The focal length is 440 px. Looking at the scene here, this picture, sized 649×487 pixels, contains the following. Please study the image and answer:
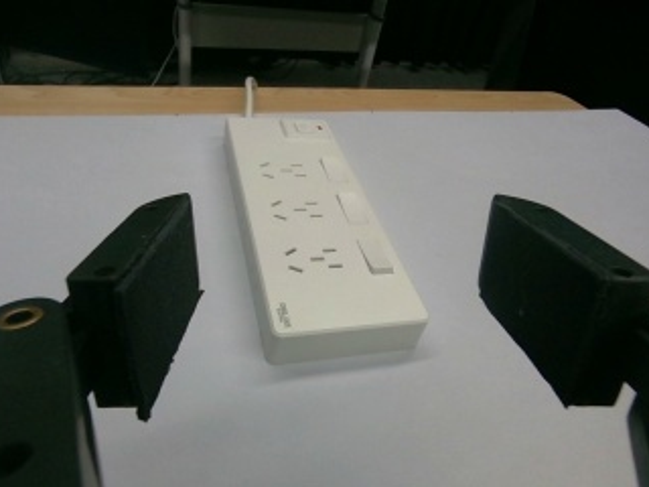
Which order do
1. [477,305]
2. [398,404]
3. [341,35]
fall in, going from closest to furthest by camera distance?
1. [398,404]
2. [477,305]
3. [341,35]

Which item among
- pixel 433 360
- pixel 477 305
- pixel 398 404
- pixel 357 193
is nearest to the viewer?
pixel 398 404

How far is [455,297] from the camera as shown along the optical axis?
0.944 feet

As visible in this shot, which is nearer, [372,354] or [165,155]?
[372,354]

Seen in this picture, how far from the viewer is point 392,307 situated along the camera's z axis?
238 millimetres

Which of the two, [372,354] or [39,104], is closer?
[372,354]

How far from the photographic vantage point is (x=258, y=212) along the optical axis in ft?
0.91

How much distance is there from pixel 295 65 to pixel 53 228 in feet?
7.68

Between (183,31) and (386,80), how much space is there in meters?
1.25

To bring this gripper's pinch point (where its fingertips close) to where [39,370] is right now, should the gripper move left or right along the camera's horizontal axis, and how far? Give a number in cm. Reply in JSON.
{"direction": "left", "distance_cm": 4.5}

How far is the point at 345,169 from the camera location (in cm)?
33.5

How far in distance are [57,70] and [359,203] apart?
6.928 ft

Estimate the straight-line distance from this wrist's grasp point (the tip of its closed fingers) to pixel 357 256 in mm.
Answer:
152

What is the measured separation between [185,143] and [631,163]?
48.6cm

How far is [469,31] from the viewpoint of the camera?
2.63m

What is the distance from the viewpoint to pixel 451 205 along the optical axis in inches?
14.50

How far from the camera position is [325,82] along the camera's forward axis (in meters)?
2.29

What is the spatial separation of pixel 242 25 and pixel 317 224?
1770mm

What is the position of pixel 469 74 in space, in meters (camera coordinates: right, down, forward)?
(0.912, -1.070, 2.799)

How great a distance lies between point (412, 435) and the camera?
0.21m

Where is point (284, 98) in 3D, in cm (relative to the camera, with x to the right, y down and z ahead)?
(-4.6, -16.6, 50.4)

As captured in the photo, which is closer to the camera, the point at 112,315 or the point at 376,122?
the point at 112,315

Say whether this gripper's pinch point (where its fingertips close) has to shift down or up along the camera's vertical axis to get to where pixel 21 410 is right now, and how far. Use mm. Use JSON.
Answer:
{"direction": "down", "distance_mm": 19}

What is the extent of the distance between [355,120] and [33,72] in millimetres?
1996

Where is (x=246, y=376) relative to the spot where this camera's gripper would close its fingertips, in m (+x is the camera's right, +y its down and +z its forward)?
(-0.045, 0.064, 0.107)

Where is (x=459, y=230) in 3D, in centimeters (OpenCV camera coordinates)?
(10.4, -1.0, 34.4)

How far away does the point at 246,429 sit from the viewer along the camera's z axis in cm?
19.9
